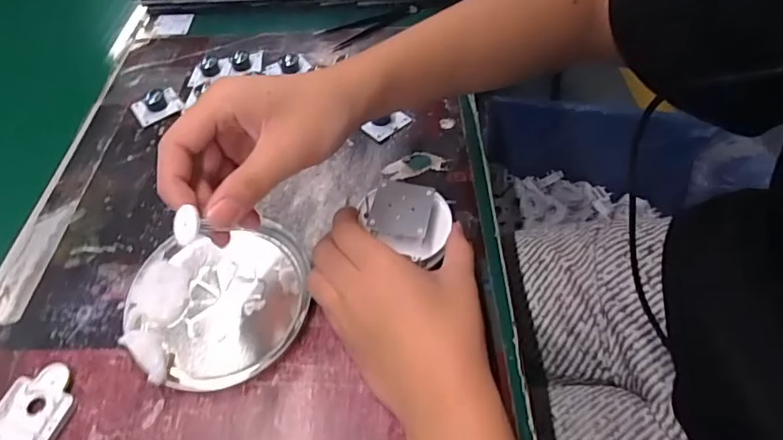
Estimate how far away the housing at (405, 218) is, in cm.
37.2
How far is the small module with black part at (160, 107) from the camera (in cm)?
51.4
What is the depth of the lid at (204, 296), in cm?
36.3
